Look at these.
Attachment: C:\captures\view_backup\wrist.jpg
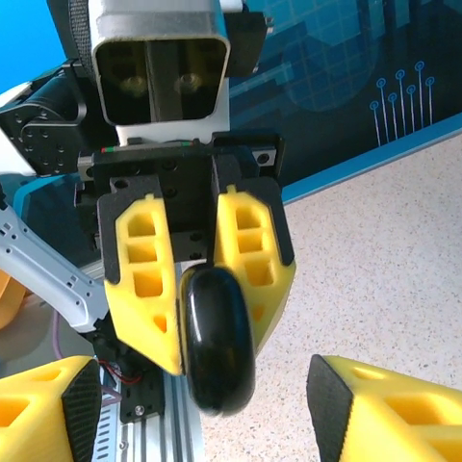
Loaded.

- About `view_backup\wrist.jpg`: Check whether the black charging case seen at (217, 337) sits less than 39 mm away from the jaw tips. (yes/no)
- yes
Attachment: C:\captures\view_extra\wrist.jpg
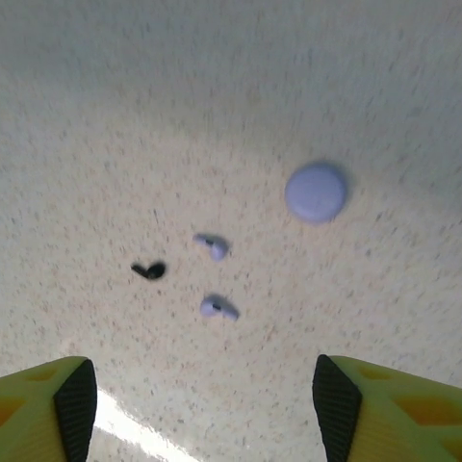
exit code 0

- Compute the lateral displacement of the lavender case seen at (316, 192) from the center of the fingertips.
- right 93 mm
